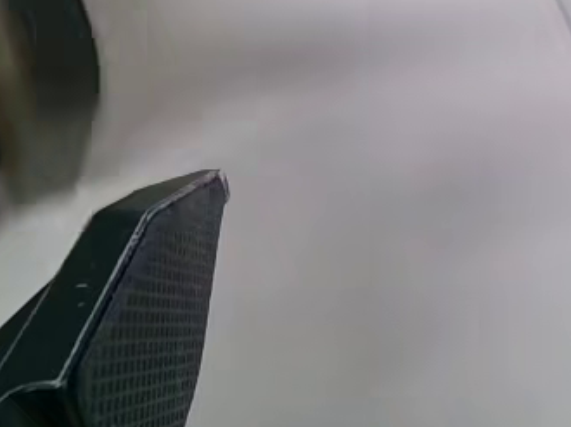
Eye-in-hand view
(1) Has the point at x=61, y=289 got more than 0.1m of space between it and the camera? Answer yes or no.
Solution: no
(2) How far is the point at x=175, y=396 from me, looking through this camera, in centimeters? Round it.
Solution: Roughly 8cm from the viewpoint.
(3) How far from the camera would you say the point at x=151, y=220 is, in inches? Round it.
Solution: The camera is 3in from the point at x=151, y=220.
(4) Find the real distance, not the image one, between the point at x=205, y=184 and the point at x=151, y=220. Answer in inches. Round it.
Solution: I get 1in.
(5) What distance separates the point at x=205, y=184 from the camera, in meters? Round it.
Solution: It's roughly 0.10m from the lens.
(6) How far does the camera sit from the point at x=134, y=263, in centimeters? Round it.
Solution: The camera is 7cm from the point at x=134, y=263.
